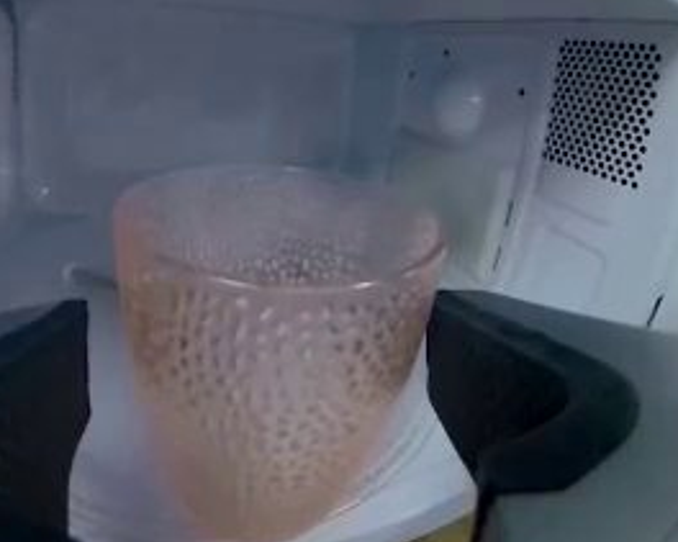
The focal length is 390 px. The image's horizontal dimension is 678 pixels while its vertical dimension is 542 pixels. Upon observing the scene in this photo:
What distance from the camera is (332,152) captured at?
0.350 meters

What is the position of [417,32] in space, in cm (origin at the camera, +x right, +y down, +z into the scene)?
(6.1, -15.7, 23.2)

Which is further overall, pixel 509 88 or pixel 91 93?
pixel 91 93

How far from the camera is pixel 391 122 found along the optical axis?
279mm

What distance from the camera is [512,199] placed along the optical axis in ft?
0.645

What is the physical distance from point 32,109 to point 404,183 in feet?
0.918

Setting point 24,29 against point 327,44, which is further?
point 327,44

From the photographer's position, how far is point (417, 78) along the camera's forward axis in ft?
0.797

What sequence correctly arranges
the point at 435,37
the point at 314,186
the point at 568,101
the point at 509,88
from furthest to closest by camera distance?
the point at 435,37 → the point at 509,88 → the point at 568,101 → the point at 314,186

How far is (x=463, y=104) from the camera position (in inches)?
8.33

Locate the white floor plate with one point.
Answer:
(425, 502)

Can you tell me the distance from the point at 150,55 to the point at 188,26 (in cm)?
3.7

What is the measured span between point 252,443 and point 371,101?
28.1 cm

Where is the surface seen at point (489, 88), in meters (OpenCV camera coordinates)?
(0.085, -0.092, 0.193)

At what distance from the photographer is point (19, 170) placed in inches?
8.60

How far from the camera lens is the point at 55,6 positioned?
177 millimetres

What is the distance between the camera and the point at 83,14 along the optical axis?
190mm

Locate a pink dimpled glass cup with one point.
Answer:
[276,342]

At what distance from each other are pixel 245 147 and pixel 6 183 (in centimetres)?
19.3
